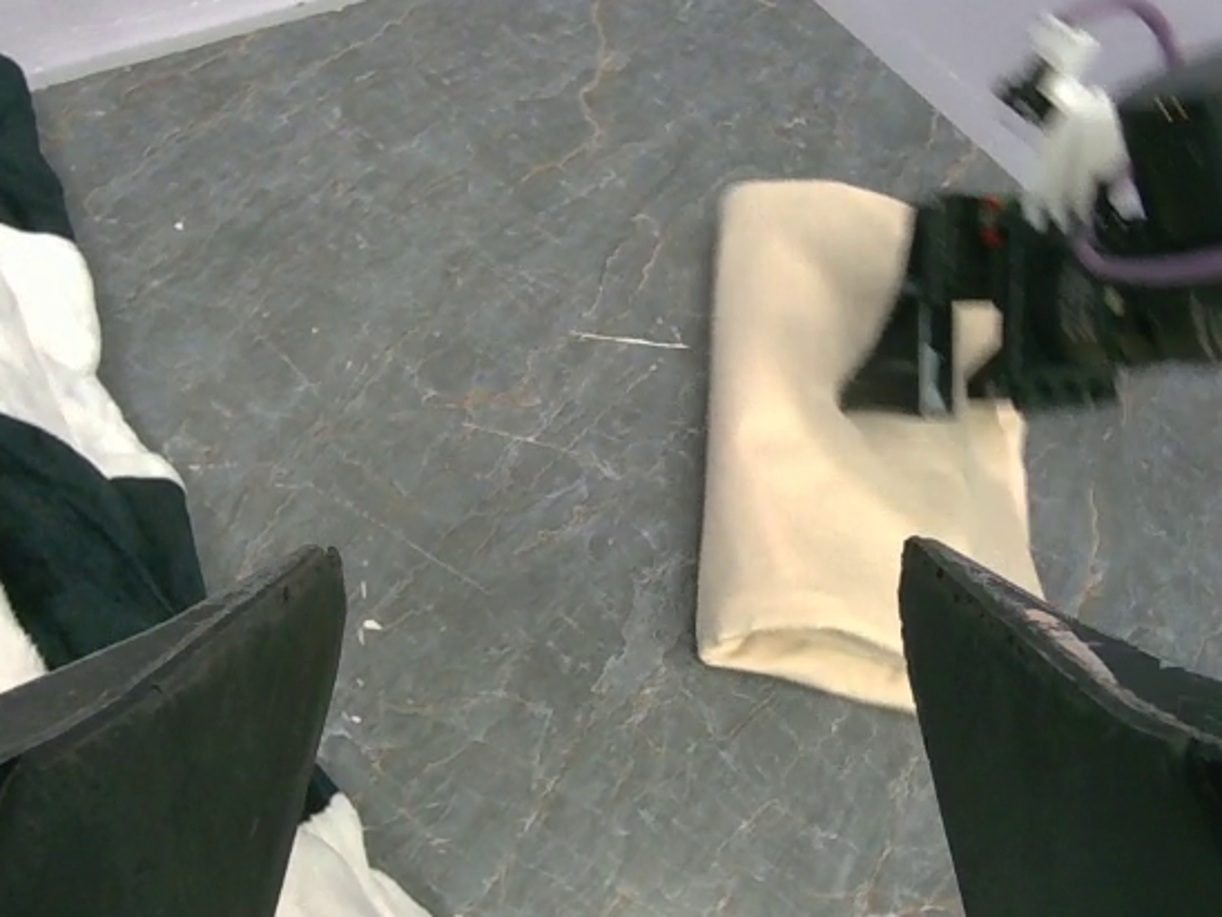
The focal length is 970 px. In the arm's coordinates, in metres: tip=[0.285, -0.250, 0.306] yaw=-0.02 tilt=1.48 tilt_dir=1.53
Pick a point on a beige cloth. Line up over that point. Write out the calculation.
Beige cloth: pixel (835, 485)
Spot straight below the gripper: (453, 889)
Gap right in the image ≈ 0.173 m
Gap up in the image ≈ 0.192 m
Image right, in the arm's axes = (cos(yaw), sin(yaw)) = (cos(-0.02), sin(-0.02)) = (1.000, -0.020)
Image up, in the arm's axes = (-sin(yaw), cos(yaw)) = (0.020, 1.000)
Move = gap right × image right + gap up × image up = 0.173 × (1.000, -0.020) + 0.192 × (0.020, 1.000) = (0.177, 0.189) m
New position = tip + move = (0.285, -0.250) + (0.177, 0.189) = (0.462, -0.061) m
Length of the move = √(0.177² + 0.189²) = 0.259 m
Lined up already (within 0.02 m)? 0.259 ≥ 0.02, so no
